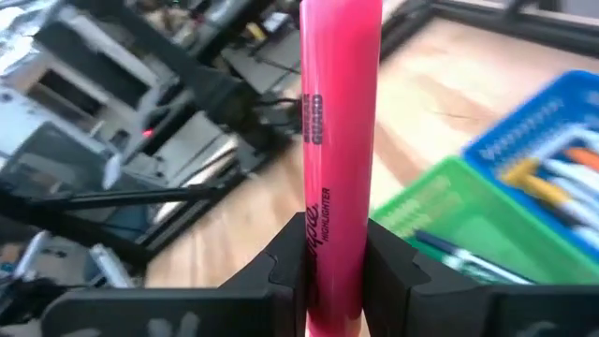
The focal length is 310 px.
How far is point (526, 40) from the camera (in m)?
0.36
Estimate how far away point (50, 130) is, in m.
1.88
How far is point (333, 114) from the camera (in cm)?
6.6
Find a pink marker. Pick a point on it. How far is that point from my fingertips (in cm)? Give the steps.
Where the fingertips would meet: pixel (329, 222), depth ≈ 10.9 cm
Pink marker: pixel (340, 21), depth ≈ 6.0 cm
Ahead = object depth − fingertip depth = 6.0 − 10.9 = -4.9 cm
Right of the fingertips ≈ -0.3 cm
Down from the fingertips ≈ -4.8 cm
Straight-line distance = √(ahead² + right² + down²) = √((-4.9)² + (-0.3)² + (-4.8)²) = 6.9 cm
